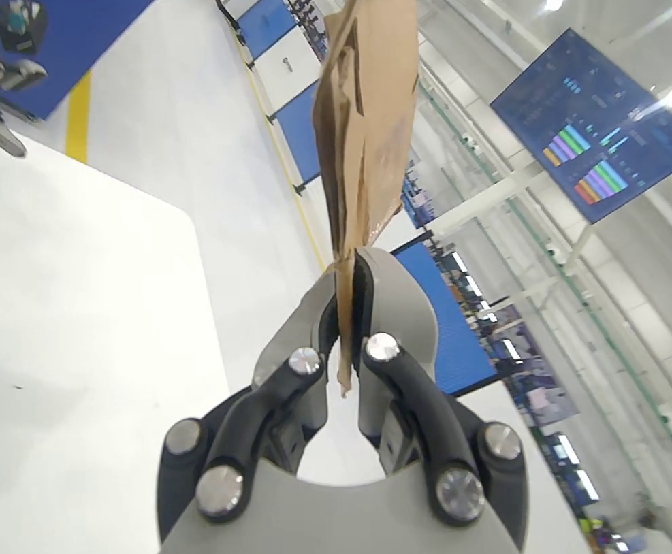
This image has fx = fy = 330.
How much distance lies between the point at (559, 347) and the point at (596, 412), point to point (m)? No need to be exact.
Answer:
0.9 meters
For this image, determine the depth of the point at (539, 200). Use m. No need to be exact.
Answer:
4.1 meters
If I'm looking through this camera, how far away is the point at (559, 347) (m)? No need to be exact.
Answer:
3.9 meters
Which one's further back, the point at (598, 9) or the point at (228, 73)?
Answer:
the point at (228, 73)
